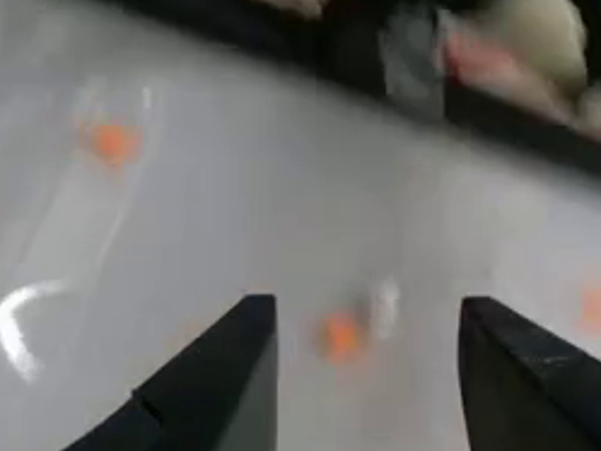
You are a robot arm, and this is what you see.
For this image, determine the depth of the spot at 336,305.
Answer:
Depth: 43.5 centimeters.
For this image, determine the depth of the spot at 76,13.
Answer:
Depth: 52.9 centimeters.
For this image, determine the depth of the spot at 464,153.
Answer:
Depth: 59.9 centimeters.
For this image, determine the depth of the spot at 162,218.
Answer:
Depth: 42.8 centimeters.
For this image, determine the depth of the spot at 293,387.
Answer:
Depth: 38.5 centimeters.
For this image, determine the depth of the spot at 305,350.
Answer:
Depth: 40.4 centimeters.
